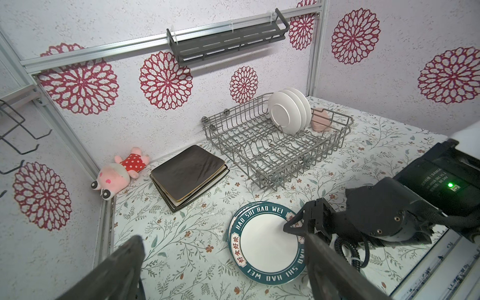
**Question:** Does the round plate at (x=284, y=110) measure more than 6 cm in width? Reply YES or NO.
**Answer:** YES.

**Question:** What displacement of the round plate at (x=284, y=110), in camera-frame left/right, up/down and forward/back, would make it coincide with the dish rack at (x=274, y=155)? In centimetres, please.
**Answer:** 4.0 cm left, 16.3 cm down, 0.2 cm back.

